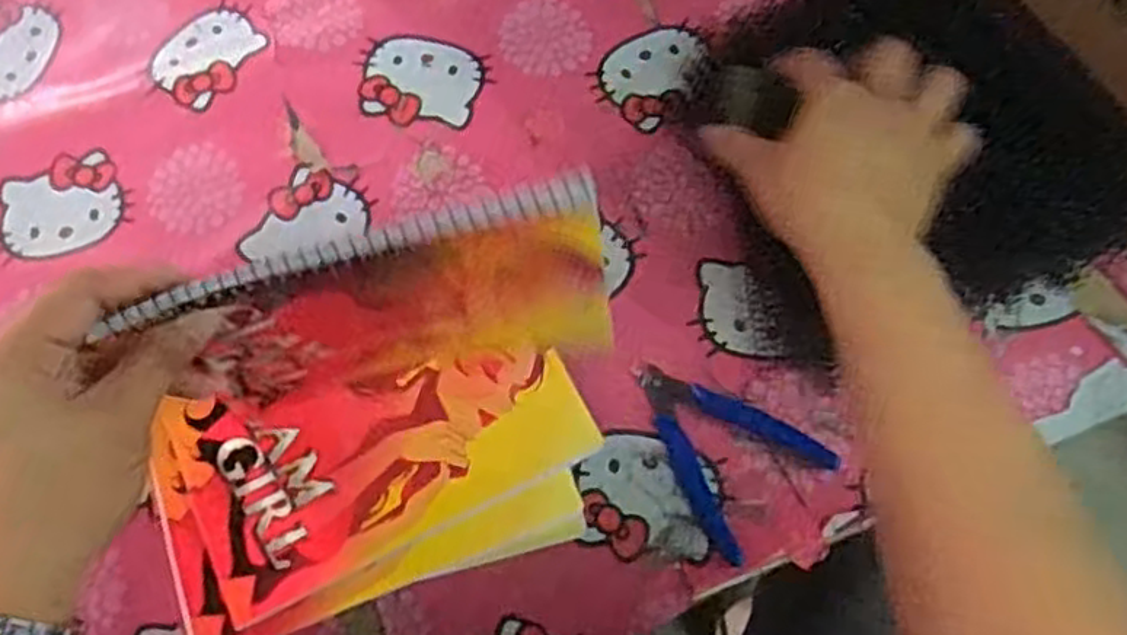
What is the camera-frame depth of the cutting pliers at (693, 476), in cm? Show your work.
Edges: (639, 371), (839, 466)
Physical span across the line of sight ≈ 12.5 cm
Span in the image = √((839 - 639)² + (466 - 371)²) = 221 px
Focal length ≈ 940 px
Distance from the camera = focal length · physical span / span in the image = 940 · 12.5 / 221 = 53.2 cm
